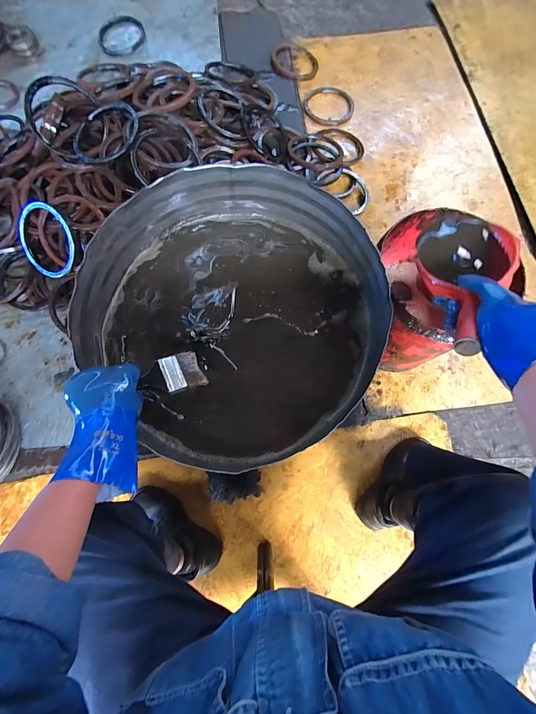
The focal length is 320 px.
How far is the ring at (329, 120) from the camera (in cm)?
128.2
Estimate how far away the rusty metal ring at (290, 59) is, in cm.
134.0
